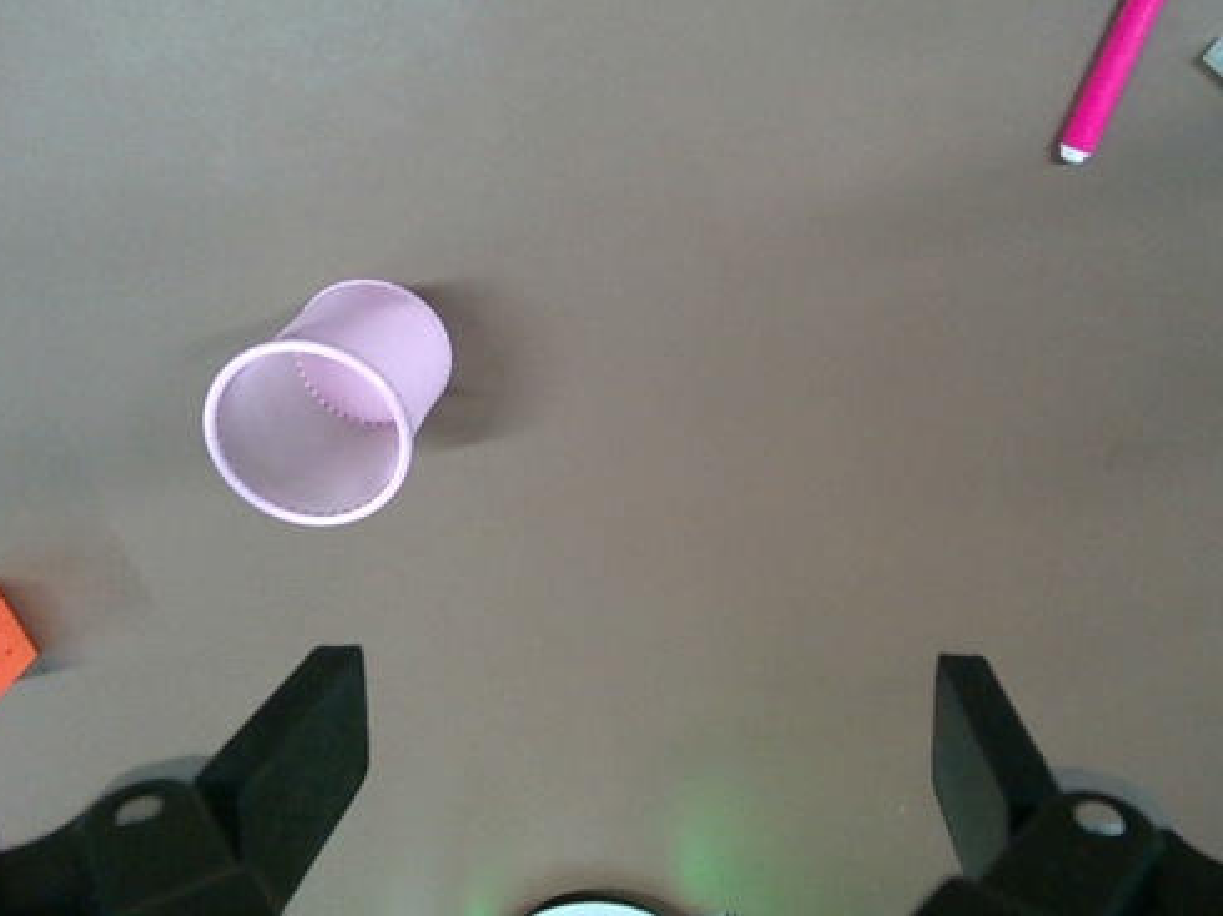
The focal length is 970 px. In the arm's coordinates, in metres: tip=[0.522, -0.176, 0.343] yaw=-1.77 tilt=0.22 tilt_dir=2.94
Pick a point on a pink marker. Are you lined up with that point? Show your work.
Pink marker: at (1129, 18)
Spot straight below the gripper: (688, 265)
Offset right in the image: about 0.210 m
Offset up in the image: about 0.116 m
Image right, in the arm's axes = (cos(yaw), sin(yaw)) = (cos(-1.77), sin(-1.77)) = (-0.198, -0.980)
Image up, in the arm's axes = (-sin(yaw), cos(yaw)) = (0.980, -0.198)
Move = offset right * image right + offset up * image up = 0.210 * (-0.198, -0.980) + 0.116 * (0.980, -0.198) = (0.072, -0.229) m
New position = tip + move = (0.522, -0.176) + (0.072, -0.229) = (0.594, -0.405) m
Length of the move = sqrt(0.072^2 + (-0.229)^2) = 0.240 m
Lined up (within 0.02 m)? 0.240 >= 0.02, so no
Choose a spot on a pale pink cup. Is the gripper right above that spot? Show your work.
Pale pink cup: at (333, 398)
Spot straight below the gripper: (688, 265)
Offset right in the image: about -0.191 m
Offset up in the image: about -0.067 m
Image right, in the arm's axes = (cos(yaw), sin(yaw)) = (cos(-1.77), sin(-1.77)) = (-0.198, -0.980)
Image up, in the arm's axes = (-sin(yaw), cos(yaw)) = (0.980, -0.198)
Move = offset right * image right + offset up * image up = -0.191 * (-0.198, -0.980) + (-0.067) * (0.980, -0.198) = (-0.028, 0.200) m
New position = tip + move = (0.522, -0.176) + (-0.028, 0.200) = (0.494, 0.024) m
Length of the move = sqrt((-0.028)^2 + 0.200^2) = 0.202 m
Lined up (within 0.02 m)? 0.202 >= 0.02, so no
